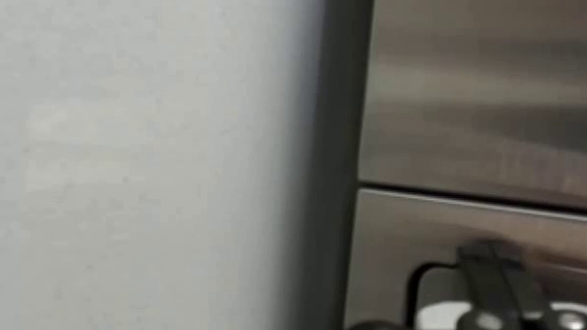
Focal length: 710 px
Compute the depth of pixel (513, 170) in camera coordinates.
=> 16.4 centimeters
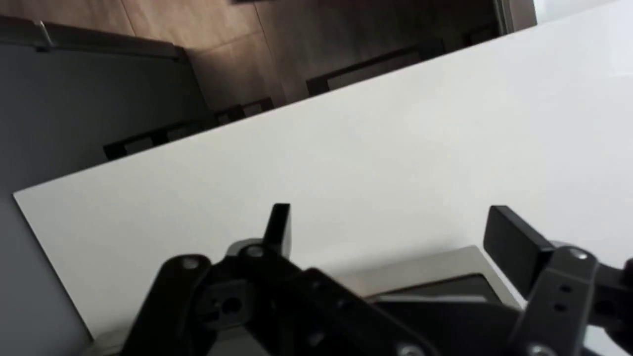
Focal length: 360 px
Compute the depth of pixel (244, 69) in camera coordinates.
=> 132.8 centimeters
